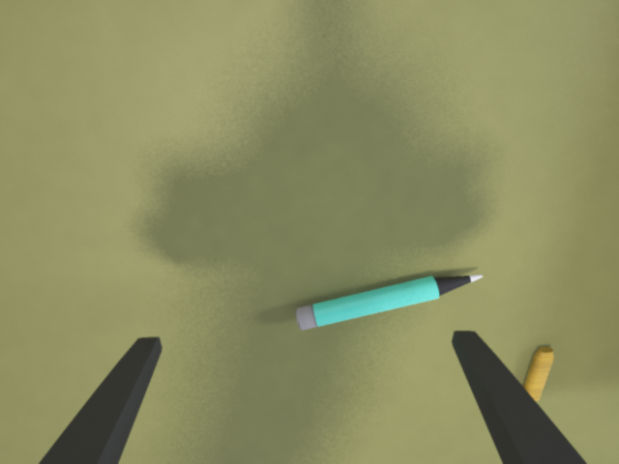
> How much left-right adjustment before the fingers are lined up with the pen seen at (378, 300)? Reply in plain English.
Something like 1.3 in right.
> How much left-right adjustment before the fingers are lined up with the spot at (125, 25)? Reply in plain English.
Something like 2.3 in left.
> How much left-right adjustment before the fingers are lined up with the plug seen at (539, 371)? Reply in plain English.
Something like 5.2 in right.
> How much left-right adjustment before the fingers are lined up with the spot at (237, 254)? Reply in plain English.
Something like 1.2 in left.
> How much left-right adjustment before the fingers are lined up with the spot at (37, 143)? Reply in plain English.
Something like 3.9 in left.
